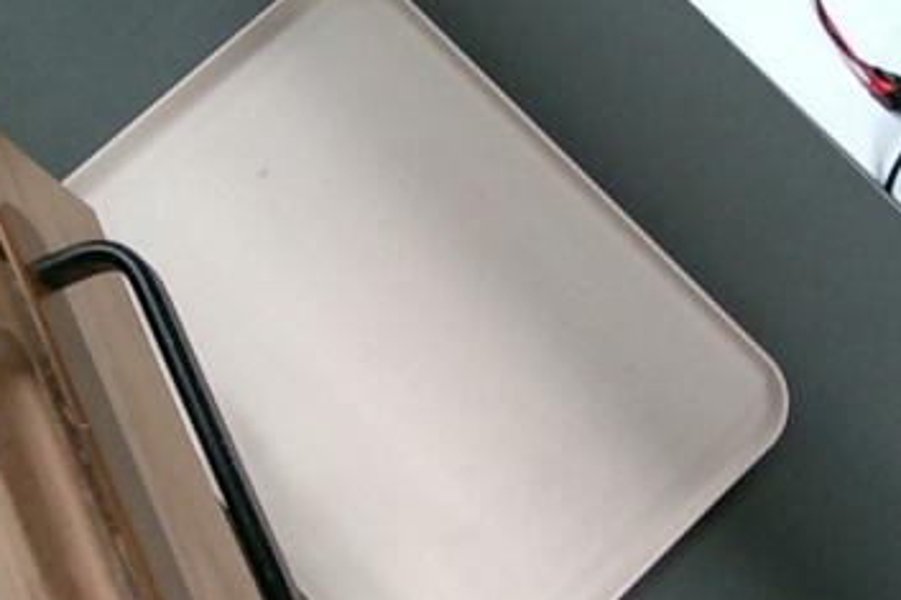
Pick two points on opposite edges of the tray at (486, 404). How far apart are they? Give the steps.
Physical span ≈ 38.4 cm
Opposite edges: (157, 103), (634, 579)
Span in pixels = sqrt((634 - 157)^2 + (579 - 103)^2) = 674 px
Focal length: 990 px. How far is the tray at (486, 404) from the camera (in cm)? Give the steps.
Distance from the camera = focal length * physical span / span in pixels = 990 * 38.4 / 674 = 56.4 cm
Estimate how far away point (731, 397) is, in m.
0.551
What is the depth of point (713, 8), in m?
0.598
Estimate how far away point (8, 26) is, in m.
0.582
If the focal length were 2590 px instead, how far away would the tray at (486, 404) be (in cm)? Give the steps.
Distance from the camera = focal length * physical span / span in pixels = 2590 * 38.4 / 674 = 147.6 cm
